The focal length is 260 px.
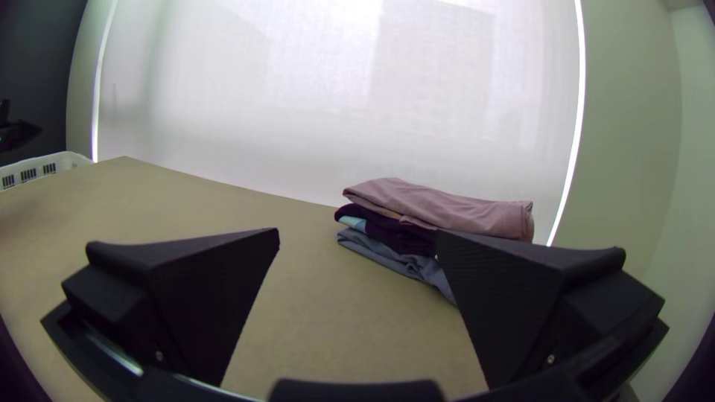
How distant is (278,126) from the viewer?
61.4 centimetres

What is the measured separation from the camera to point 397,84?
0.570 meters

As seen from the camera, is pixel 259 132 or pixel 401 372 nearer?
pixel 401 372

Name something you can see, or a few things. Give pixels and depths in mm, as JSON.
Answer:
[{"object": "pink cloth", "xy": [447, 208], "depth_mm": 351}]

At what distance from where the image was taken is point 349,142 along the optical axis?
604mm

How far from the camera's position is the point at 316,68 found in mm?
581

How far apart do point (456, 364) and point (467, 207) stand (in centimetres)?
22.9

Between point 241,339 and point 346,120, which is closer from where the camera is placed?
point 241,339

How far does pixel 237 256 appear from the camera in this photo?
0.073 metres

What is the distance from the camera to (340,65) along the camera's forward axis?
1.885 ft

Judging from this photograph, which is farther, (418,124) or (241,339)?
(418,124)

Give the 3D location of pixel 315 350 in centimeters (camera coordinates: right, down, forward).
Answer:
(-4.0, 16.7, 19.3)

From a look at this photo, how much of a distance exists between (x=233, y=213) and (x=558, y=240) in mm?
877

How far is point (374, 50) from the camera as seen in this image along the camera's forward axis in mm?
561

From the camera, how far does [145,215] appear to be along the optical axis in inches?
13.60

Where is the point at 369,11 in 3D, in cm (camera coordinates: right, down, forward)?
(2.9, -39.2, 54.2)

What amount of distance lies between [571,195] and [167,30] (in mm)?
1398

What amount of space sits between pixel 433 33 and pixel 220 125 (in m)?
0.610
